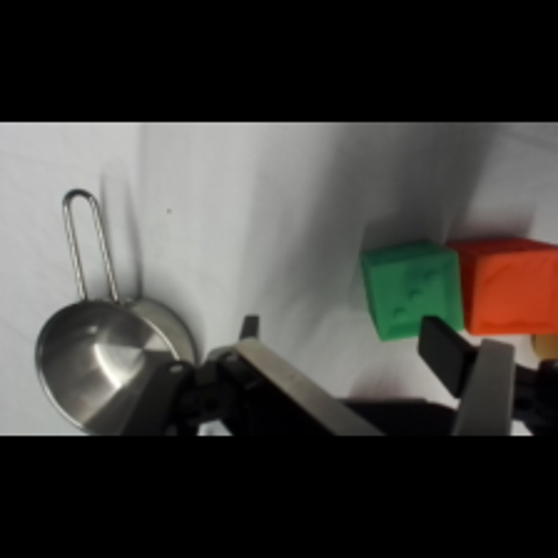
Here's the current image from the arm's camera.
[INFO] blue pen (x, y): not visible
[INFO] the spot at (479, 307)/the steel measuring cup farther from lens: the steel measuring cup
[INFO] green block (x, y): (409, 290)
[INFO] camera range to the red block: 0.177 metres
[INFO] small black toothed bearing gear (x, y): no small black toothed bearing gear in view
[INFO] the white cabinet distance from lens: not found
